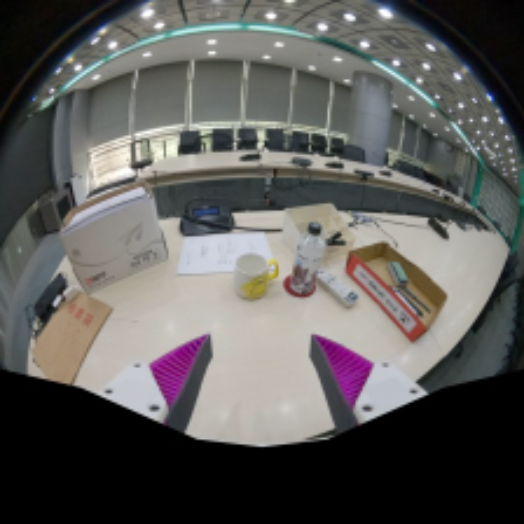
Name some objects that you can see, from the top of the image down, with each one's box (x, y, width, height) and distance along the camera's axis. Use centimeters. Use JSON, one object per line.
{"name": "black office chair", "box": [213, 129, 21, 23], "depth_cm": 404.0}
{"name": "black office chair", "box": [236, 129, 21, 21], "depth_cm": 440.8}
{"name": "black office chair", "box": [264, 129, 21, 23], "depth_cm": 449.1}
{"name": "black office chair", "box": [178, 131, 28, 23], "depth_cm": 374.3}
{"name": "black office chair", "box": [290, 131, 19, 21], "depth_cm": 480.4}
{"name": "black office chair", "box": [311, 133, 17, 21], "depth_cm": 521.9}
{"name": "black office chair", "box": [330, 138, 14, 19], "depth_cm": 535.3}
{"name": "black office chair", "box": [342, 145, 23, 19], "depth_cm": 305.7}
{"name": "white cardboard box", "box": [61, 182, 107, 110], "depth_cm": 44.4}
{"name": "white paper sheet", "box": [63, 187, 82, 45], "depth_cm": 42.4}
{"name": "black desk phone", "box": [180, 204, 54, 32], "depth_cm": 77.1}
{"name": "white cardboard box", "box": [283, 204, 73, 53], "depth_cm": 70.1}
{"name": "clear plastic bottle", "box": [290, 222, 35, 73], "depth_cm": 45.6}
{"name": "white paper sheet", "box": [178, 232, 93, 42], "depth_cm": 64.7}
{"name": "red cardboard box", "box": [346, 243, 101, 99], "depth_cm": 54.0}
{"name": "white mug", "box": [234, 253, 44, 46], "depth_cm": 54.2}
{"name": "white power strip", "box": [318, 269, 40, 37], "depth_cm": 51.6}

